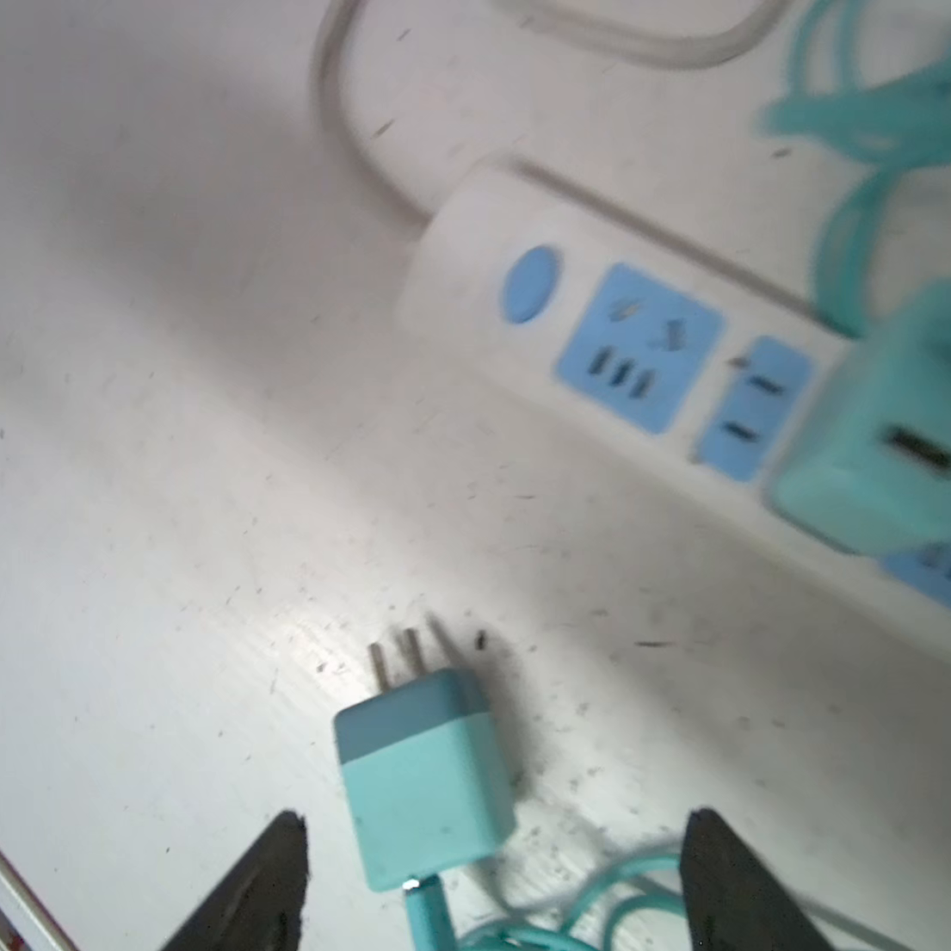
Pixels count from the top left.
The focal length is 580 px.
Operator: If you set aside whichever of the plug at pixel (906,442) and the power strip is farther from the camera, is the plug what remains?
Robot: yes
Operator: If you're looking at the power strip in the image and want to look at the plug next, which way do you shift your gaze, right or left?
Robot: right
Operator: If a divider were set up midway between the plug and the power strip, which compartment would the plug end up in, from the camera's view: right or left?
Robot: right
